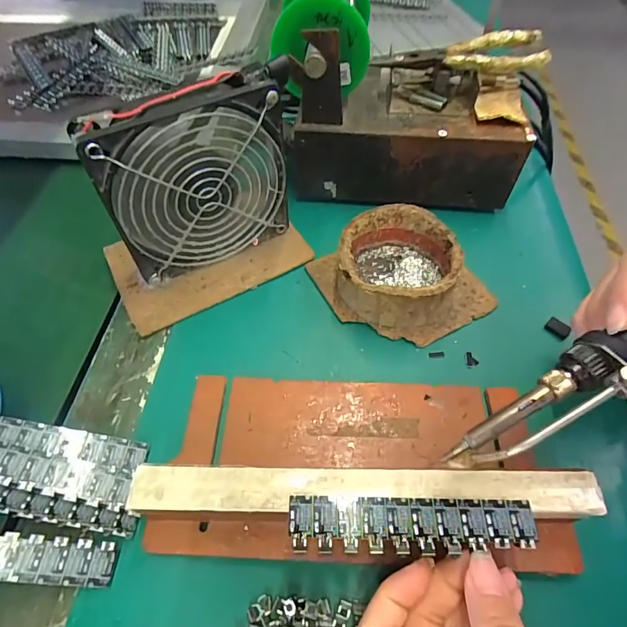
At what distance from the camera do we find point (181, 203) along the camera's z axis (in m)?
0.27

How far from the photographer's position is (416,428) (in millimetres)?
244

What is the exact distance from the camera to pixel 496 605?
15.9 cm

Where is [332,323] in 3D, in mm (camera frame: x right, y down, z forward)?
(14, 8, 296)

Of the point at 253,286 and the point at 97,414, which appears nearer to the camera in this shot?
the point at 97,414

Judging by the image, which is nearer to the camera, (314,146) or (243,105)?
(243,105)

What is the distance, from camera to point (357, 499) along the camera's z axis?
191 mm

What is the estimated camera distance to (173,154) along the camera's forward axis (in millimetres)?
240

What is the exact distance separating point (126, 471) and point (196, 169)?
18.1 centimetres

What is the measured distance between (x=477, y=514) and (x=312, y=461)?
0.09 m

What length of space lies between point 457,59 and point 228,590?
37.4cm

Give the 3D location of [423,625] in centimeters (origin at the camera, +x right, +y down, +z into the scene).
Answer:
(4.8, 13.5, 17.7)

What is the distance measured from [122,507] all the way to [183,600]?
0.183 ft

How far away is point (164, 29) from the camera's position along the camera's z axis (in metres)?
0.54

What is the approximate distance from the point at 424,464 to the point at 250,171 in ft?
0.70

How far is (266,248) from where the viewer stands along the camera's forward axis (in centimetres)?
33.4

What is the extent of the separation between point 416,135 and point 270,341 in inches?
7.37

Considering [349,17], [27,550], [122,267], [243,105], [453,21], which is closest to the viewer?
[27,550]

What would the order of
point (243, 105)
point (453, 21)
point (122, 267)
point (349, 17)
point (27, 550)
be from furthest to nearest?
point (453, 21), point (122, 267), point (349, 17), point (243, 105), point (27, 550)

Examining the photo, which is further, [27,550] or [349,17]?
[349,17]

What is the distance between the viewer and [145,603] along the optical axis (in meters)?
0.20

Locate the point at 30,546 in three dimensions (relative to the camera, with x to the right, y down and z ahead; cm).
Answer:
(-13.7, 11.3, 19.7)

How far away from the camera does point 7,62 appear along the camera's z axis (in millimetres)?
516
